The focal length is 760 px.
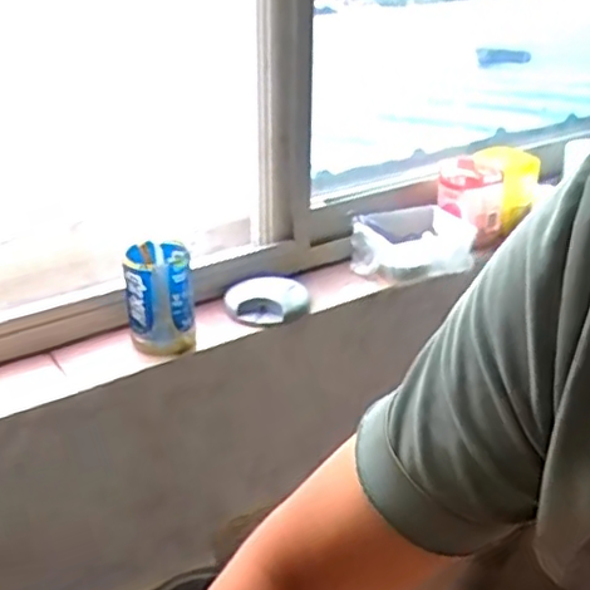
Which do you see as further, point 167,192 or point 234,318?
point 167,192

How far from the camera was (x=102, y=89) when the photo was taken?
789 mm

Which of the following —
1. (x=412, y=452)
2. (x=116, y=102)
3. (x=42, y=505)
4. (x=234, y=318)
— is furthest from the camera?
(x=234, y=318)

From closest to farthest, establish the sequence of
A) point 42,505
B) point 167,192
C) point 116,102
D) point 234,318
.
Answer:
point 116,102 → point 42,505 → point 234,318 → point 167,192

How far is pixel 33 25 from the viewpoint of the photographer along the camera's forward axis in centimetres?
55.3

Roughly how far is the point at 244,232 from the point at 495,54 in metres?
1.849

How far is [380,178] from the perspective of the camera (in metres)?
1.284

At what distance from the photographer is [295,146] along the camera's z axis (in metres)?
1.074

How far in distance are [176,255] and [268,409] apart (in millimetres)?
260

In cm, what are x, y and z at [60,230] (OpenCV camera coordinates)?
(-32.5, -9.0, 104.9)

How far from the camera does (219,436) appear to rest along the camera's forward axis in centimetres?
103.1

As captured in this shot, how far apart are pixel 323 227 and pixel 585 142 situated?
2.074 ft

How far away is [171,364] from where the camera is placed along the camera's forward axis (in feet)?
3.096

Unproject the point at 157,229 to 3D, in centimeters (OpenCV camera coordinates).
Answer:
(-21.8, -10.5, 120.7)

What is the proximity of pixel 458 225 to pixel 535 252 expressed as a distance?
0.918 m

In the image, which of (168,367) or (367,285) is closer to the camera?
(168,367)

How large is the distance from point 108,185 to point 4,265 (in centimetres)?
19.8

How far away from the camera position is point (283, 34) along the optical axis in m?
0.993

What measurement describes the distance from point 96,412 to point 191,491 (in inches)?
7.99

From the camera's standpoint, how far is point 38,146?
0.822 meters

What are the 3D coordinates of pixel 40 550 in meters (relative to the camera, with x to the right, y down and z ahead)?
(-0.319, 0.321, 0.948)

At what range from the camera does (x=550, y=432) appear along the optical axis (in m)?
0.303

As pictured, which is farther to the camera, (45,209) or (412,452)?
(45,209)
